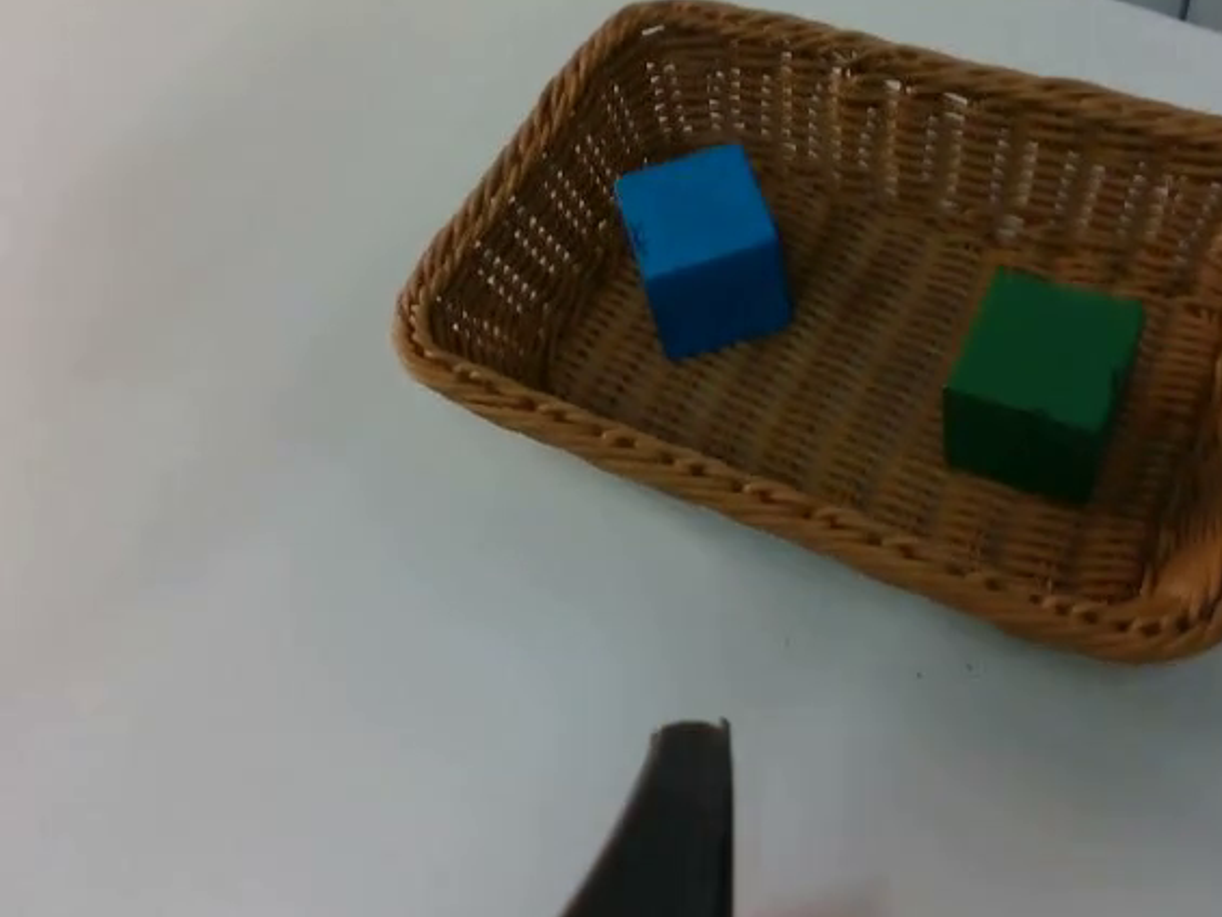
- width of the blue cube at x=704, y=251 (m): 0.05
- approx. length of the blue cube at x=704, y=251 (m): 0.07
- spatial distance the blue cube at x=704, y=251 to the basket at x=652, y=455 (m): 0.08
